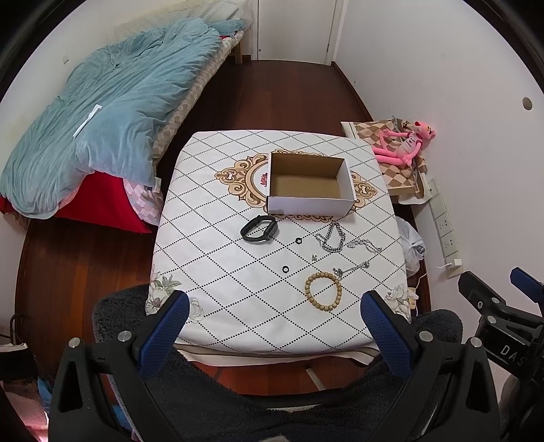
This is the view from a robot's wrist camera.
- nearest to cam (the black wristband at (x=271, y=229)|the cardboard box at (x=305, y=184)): the black wristband
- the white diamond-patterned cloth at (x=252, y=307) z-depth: 37 centimetres
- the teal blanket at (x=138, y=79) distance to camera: 56 centimetres
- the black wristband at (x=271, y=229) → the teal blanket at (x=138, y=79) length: 86 centimetres
